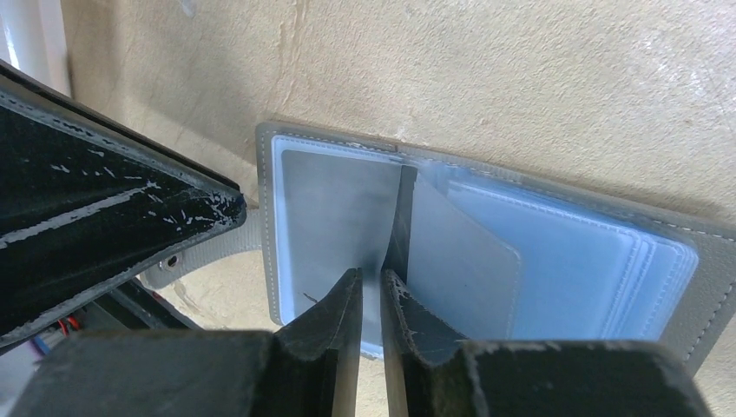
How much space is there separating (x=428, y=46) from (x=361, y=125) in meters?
0.035

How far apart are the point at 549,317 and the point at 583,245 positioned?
29mm

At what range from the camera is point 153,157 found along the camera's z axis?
107 millimetres

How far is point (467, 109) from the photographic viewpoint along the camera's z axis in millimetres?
118

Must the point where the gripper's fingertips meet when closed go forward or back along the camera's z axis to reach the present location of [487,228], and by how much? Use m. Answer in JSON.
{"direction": "back", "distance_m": 0.022}

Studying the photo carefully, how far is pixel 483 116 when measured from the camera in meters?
0.117

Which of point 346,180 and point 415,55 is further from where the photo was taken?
point 346,180

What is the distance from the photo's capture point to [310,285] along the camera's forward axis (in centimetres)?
17.2

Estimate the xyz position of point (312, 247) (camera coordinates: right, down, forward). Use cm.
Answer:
(-2.7, 1.4, 16.3)

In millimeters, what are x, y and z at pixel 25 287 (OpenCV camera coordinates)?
(-89, 19, 95)

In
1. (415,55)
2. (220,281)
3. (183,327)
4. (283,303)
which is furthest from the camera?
(183,327)

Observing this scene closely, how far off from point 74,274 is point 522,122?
135mm

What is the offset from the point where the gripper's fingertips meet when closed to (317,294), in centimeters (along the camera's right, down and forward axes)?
(-2.5, 1.1, 2.5)

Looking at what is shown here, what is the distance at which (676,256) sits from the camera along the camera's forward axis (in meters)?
0.108

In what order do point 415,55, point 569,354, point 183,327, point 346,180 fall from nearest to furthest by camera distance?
1. point 569,354
2. point 415,55
3. point 346,180
4. point 183,327

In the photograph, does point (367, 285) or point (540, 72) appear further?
point (367, 285)

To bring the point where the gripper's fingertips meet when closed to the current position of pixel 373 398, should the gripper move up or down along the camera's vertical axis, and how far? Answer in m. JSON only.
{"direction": "down", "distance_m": 0.069}

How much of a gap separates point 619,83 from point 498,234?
0.055m

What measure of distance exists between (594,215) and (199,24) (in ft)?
0.517

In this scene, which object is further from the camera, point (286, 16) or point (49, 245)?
point (286, 16)

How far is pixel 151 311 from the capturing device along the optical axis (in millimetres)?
246

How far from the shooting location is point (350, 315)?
9.4cm

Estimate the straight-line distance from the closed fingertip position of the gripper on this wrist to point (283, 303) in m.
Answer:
0.060

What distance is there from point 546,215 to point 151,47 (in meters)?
0.171

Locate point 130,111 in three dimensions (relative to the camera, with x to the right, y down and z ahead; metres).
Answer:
(-0.118, -0.049, 0.181)

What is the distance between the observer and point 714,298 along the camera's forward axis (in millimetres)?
109

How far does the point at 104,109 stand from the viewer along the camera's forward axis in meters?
0.188
